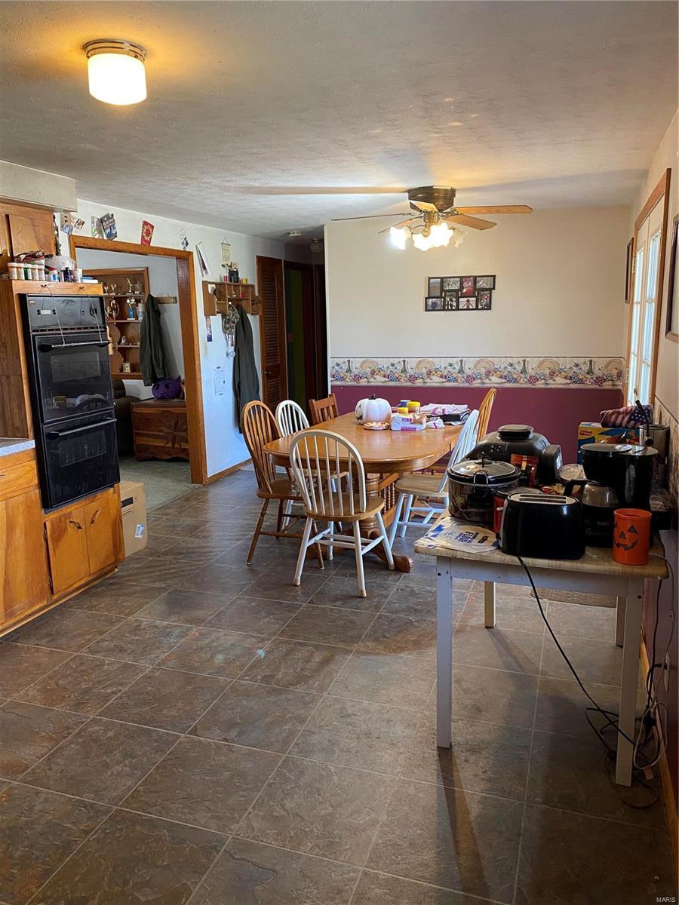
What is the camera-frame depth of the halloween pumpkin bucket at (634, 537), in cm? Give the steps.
Edge pixels: (633, 508), (630, 566)
Actual size parallel to the image plane ≈ 17.6 cm
Apparent size = √((633 - 630)² + (566 - 508)²) = 58 px
Focal length ≈ 680 px
Depth = focal length · actual size / apparent size = 680 · 17.6 / 58 = 206.3 cm
